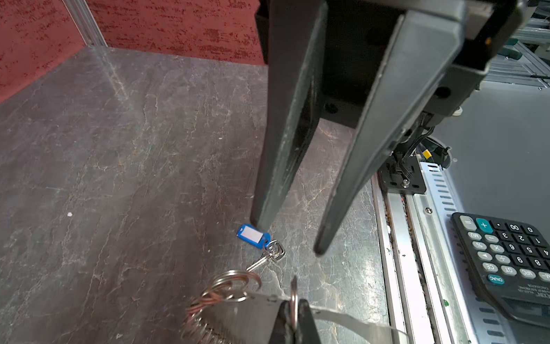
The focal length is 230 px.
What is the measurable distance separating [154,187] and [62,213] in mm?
116

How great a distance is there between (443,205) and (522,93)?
483 millimetres

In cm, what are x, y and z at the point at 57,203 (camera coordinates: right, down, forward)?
(-30.2, 4.2, 35.4)

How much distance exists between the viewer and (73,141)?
0.434 meters

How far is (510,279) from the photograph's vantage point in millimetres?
245

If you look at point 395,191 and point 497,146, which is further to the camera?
point 497,146

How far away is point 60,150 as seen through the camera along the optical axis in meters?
0.422

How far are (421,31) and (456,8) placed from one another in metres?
0.013

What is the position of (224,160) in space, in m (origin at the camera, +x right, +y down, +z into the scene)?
(-0.083, -0.017, 0.407)

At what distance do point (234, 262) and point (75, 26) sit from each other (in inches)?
29.53

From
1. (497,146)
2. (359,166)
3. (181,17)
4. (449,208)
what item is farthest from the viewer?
(181,17)

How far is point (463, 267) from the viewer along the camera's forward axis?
281 millimetres

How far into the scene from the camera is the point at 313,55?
8.9 centimetres

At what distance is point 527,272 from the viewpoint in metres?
0.249

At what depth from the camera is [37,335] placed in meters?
0.254

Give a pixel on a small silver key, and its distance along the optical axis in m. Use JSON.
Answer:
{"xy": [264, 259], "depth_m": 0.297}

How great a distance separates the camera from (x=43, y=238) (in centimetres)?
32.2

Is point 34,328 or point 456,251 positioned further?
point 456,251
